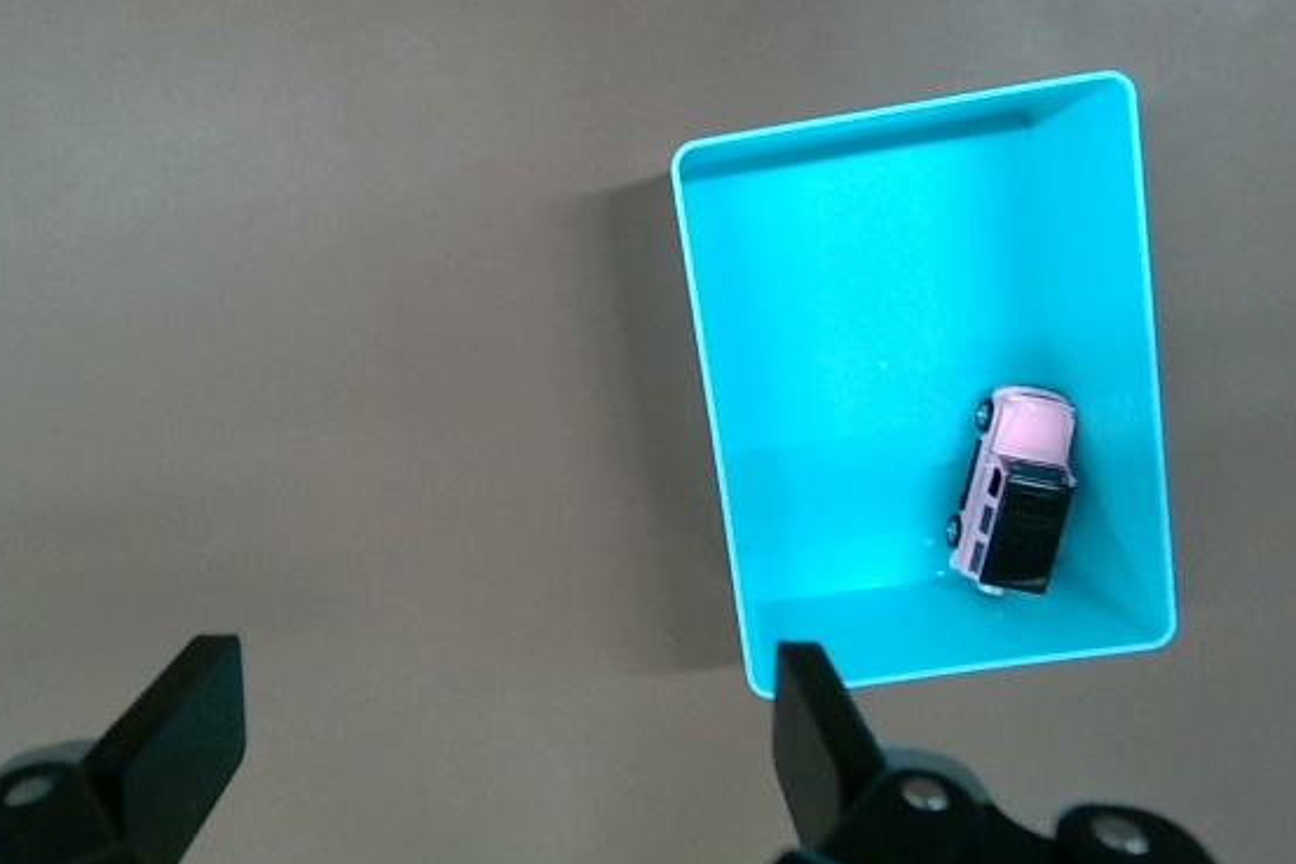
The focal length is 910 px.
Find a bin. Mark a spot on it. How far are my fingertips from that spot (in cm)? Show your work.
Where the fingertips would meet: at (519, 661), depth ~ 16.4 cm
Bin: at (854, 305), depth ~ 54.3 cm
Ahead = object depth - fingertip depth = 54.3 - 16.4 = 37.9 cm
Right of the fingertips ~ 17.6 cm
Down from the fingertips ~ -7.5 cm
Straight-line distance = sqrt(ahead**2 + right**2 + down**2) = sqrt(37.9**2 + 17.6**2 + (-7.5)**2) = 42.5 cm
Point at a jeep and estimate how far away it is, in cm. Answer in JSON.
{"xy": [1013, 488], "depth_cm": 49.1}
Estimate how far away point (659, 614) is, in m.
0.564
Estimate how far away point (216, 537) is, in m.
0.564
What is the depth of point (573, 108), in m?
0.518
